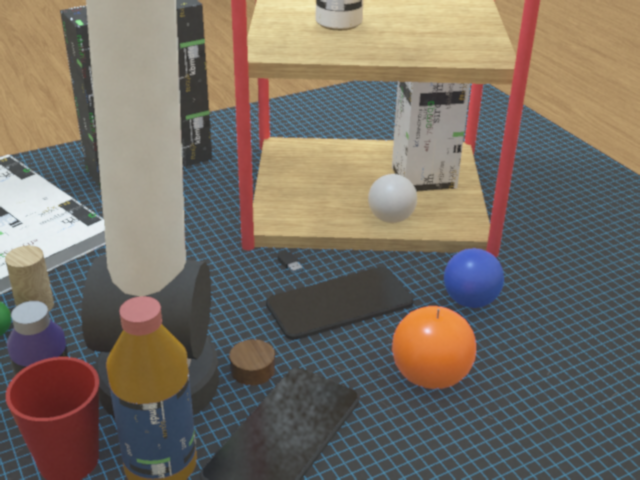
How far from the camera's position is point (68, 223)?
1.004 metres

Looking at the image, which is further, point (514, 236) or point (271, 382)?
point (514, 236)

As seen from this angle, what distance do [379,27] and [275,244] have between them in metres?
0.273

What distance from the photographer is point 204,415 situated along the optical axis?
2.574 ft

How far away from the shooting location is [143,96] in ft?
2.126

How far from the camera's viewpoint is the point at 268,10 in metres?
0.998

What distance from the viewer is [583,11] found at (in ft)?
13.164

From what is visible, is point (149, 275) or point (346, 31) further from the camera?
point (346, 31)

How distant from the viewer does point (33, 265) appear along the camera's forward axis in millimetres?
861

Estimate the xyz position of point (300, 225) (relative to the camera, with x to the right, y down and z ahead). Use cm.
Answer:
(-2.3, -1.7, 101.3)

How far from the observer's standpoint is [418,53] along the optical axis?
900mm

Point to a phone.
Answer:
[284,430]

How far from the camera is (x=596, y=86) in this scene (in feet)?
10.914

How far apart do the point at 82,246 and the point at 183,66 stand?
26.4cm

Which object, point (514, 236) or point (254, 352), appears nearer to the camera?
point (254, 352)

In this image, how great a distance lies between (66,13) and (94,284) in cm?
43.4

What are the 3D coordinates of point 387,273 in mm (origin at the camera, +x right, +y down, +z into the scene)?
(75, 37, 952)

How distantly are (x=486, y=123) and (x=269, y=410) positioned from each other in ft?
2.170

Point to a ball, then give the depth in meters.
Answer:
(473, 278), 0.879 meters
